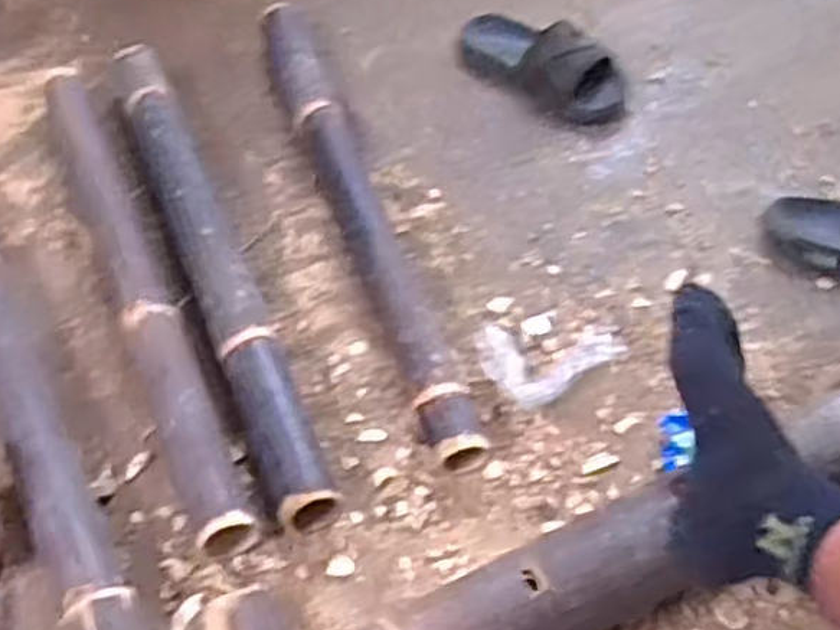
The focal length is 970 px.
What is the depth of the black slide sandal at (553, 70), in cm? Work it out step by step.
Edge pixels: (467, 21), (626, 111)
Physical span ≈ 22.8 cm
Span in the image = √((626 - 467)² + (111 - 21)²) = 183 px
Distance = focal length × physical span / span in the image = 970 × 22.8 / 183 = 120.9 cm
